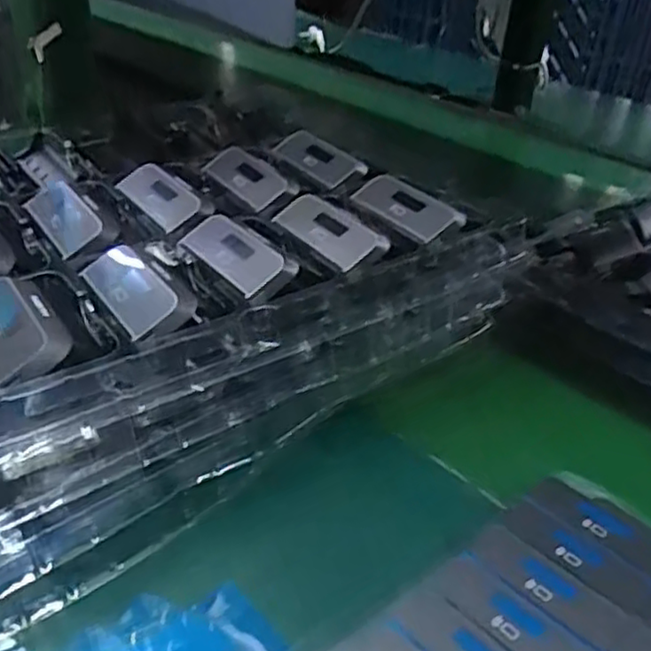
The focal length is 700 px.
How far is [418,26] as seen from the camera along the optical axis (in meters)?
1.47

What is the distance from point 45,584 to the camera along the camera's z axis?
31.2 centimetres

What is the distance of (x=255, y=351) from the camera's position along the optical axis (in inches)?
13.13

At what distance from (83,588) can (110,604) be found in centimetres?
1.4

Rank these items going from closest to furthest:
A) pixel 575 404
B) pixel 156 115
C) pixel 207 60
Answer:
pixel 575 404 → pixel 156 115 → pixel 207 60

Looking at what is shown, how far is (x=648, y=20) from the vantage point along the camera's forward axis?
1203 mm

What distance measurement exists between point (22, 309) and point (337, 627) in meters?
0.20

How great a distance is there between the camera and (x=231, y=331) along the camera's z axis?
1.094ft

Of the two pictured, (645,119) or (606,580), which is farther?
(645,119)

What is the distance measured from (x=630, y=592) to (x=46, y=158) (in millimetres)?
444

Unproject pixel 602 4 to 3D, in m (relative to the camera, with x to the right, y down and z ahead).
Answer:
(0.526, -0.609, 1.324)

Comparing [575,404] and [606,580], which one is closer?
[606,580]

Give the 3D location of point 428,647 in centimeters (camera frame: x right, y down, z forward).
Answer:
(4.3, 13.4, 29.0)

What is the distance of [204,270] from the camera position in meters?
0.37

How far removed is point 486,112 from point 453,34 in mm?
562

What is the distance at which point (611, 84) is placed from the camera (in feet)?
4.20

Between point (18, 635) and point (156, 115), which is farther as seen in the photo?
point (156, 115)

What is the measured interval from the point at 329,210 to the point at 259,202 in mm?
54

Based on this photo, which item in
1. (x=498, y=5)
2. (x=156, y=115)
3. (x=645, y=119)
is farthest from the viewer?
(x=645, y=119)

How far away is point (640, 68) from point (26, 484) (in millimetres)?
1280

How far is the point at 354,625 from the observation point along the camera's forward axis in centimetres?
30.1

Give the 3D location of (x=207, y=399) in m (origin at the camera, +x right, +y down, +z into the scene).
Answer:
(-0.059, 0.037, 0.345)

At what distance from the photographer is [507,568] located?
322mm
